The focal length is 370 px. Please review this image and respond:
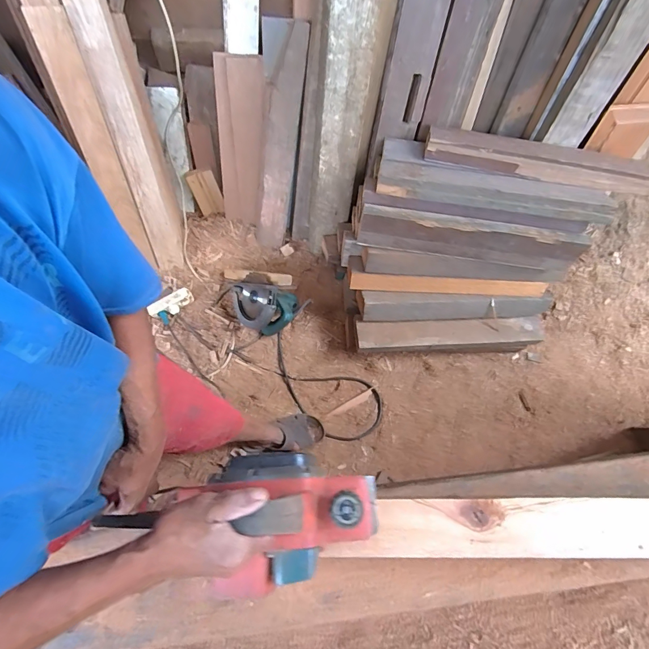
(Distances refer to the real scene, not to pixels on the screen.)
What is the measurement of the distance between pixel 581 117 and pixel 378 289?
0.770m

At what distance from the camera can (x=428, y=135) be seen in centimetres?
117.1

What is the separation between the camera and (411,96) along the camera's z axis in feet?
3.839

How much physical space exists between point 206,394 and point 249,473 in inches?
13.85

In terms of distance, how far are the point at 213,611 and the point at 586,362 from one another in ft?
4.798

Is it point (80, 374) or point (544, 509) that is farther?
point (544, 509)

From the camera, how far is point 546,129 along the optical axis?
1.135 metres

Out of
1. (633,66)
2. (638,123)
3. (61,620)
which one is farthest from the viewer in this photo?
(638,123)

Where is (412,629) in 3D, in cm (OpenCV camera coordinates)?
(17.0, 58.6, 70.8)

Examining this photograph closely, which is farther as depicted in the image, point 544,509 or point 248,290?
point 248,290

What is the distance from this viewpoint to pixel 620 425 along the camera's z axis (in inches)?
49.28

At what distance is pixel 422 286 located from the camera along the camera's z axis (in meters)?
1.232

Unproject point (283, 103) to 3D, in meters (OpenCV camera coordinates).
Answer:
(-0.128, -0.695, 1.160)

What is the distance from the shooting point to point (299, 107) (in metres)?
1.156

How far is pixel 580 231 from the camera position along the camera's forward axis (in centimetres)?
105.7

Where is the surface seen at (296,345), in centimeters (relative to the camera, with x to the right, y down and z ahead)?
(-10.3, 7.6, 134.7)

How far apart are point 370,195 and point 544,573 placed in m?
0.958

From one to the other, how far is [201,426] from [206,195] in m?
1.060

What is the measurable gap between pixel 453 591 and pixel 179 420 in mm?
542

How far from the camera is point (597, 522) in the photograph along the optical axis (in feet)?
1.692

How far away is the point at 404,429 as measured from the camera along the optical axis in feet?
4.255

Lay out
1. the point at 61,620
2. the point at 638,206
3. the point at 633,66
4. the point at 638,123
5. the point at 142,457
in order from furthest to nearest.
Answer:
the point at 638,206, the point at 638,123, the point at 633,66, the point at 142,457, the point at 61,620

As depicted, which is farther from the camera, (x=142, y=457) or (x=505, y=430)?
(x=505, y=430)
